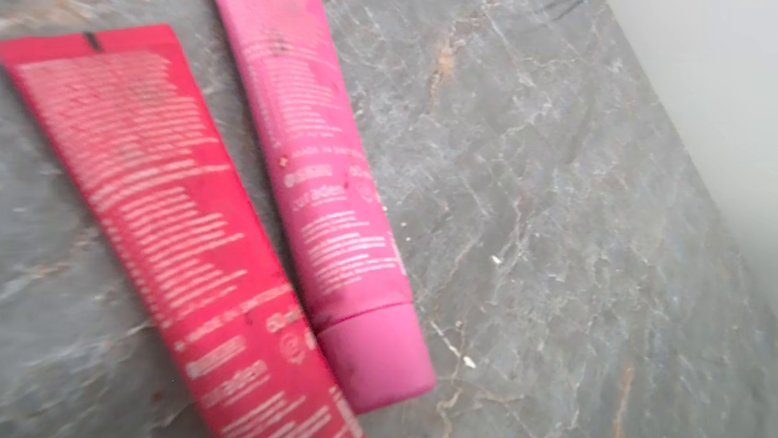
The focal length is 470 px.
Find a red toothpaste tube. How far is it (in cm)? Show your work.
Pixel: (109, 90)
Edges: (167, 345), (286, 278)
Span in the image = sqrt((286 - 167)^2 + (345 - 278)^2) = 137 px
Actual span ≈ 3.2 cm
Depth = focal length * actual span / span in the image = 470 * 3.2 / 137 = 11.0 cm
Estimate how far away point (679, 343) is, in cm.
26.6
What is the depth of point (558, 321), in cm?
21.0
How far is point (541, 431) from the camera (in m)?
0.183
